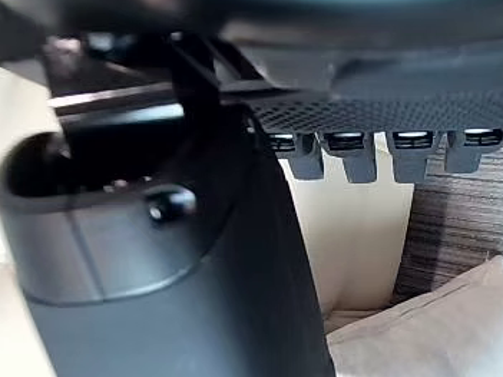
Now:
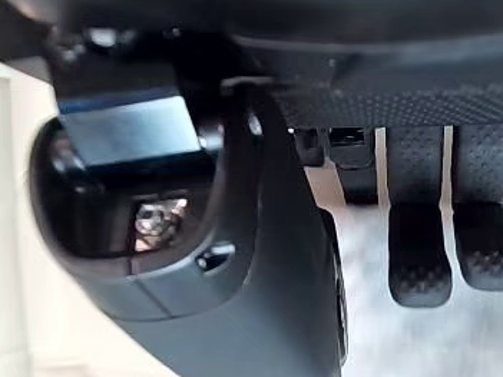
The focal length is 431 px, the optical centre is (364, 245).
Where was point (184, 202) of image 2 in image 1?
moved
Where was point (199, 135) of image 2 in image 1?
moved
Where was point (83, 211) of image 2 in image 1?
on the gripper
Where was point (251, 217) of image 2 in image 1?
on the gripper
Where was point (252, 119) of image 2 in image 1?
on the gripper
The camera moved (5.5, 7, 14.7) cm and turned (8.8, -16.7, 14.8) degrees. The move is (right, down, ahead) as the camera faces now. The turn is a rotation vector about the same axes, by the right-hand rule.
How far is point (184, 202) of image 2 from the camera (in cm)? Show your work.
In image 1: it moved, so can't triangulate
Estimated depth ≈ 4.8 cm
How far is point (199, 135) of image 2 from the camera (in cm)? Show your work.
In image 1: it moved, so can't triangulate
Estimated depth ≈ 4.9 cm
